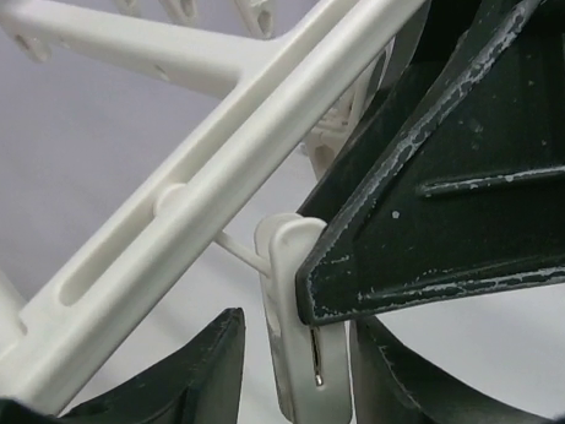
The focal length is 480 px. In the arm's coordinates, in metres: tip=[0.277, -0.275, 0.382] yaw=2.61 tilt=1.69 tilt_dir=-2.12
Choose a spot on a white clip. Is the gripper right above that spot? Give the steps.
White clip: pixel (308, 355)
Where the gripper would land: (294, 319)
Gap right in the picture ≈ 0.007 m
Gap up in the picture ≈ -0.027 m
Picture right, in the arm's axes = (cos(yaw), sin(yaw)) = (cos(2.61), sin(2.61)) = (-0.862, 0.507)
Picture up, in the arm's axes = (-sin(yaw), cos(yaw)) = (-0.507, -0.862)
Move = gap right · picture right + gap up · picture up = 0.007 · (-0.862, 0.507) + (-0.027) · (-0.507, -0.862) = (0.008, 0.027) m
New position = tip + move = (0.277, -0.275) + (0.008, 0.027) = (0.285, -0.248) m
Distance to move = √(0.008² + 0.027²) = 0.028 m
Lined up (within 0.02 m)? 0.028 ≥ 0.02, so no
